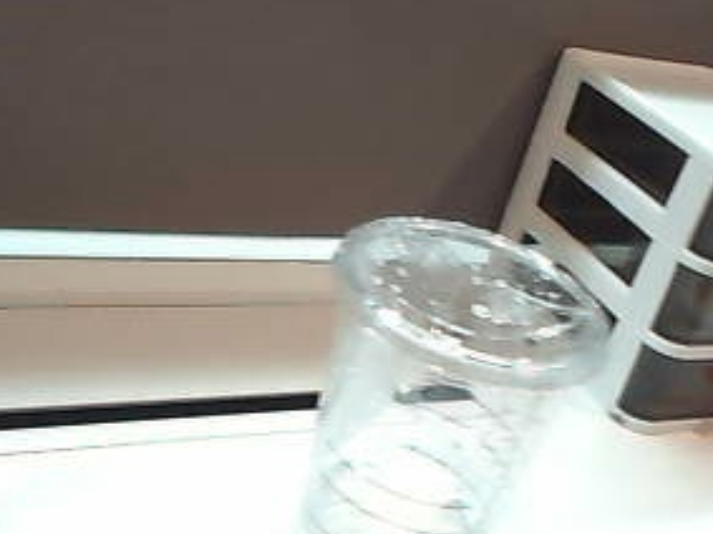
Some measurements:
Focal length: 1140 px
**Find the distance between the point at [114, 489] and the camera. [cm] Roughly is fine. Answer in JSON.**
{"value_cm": 46}

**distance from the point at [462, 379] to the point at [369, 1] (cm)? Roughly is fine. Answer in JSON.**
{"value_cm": 30}

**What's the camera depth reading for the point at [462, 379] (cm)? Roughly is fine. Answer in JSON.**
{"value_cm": 35}

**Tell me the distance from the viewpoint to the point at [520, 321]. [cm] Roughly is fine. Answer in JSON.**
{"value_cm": 37}

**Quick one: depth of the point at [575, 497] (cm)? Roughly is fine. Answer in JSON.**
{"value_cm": 54}

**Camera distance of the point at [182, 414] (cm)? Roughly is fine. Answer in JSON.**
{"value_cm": 52}

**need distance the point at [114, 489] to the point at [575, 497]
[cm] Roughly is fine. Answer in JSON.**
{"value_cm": 22}

